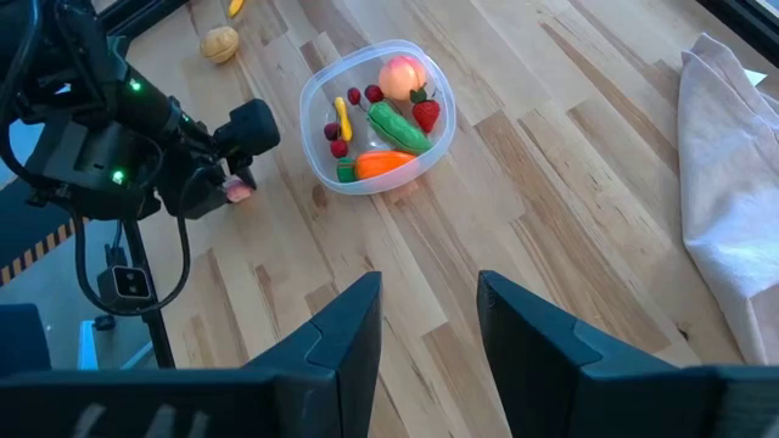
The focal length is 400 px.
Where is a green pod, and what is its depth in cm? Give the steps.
Position in the image: (391, 123)
Opposite edges: (370, 108), (424, 151)
Size in the image = sqrt((424 - 370)^2 + (151 - 108)^2) = 69 px
Actual size: about 8.0 cm
Distance from the camera = focal length * actual size / size in the image = 400 * 8.0 / 69 = 46.4 cm
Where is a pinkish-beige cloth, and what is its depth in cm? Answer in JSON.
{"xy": [728, 119], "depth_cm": 37.8}
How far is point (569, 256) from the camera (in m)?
0.397
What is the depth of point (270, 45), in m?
0.580
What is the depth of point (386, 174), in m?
0.426
